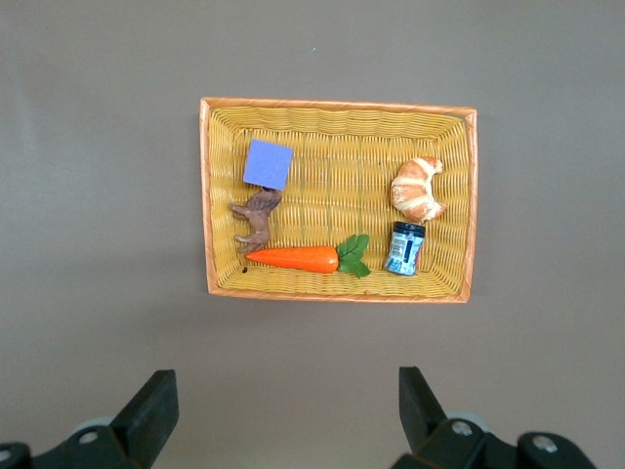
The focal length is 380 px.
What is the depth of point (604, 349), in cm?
64.6
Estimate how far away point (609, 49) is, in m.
0.59
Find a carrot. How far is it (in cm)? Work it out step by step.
Position in the image: (322, 259)
Edge pixels: (249, 259), (361, 255)
Span in the image = sqrt((361 - 249)**2 + (259 - 255)**2) = 112 px
True span ~ 17.5 cm
Distance = focal length * true span / span in the image = 380 * 17.5 / 112 = 59.4 cm
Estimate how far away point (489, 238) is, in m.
0.62
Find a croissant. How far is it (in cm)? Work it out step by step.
Position in the image: (411, 188)
Edge pixels: (414, 158), (420, 222)
Span in the image = sqrt((420 - 414)**2 + (222 - 158)**2) = 64 px
True span ~ 9.6 cm
Distance = focal length * true span / span in the image = 380 * 9.6 / 64 = 57.0 cm
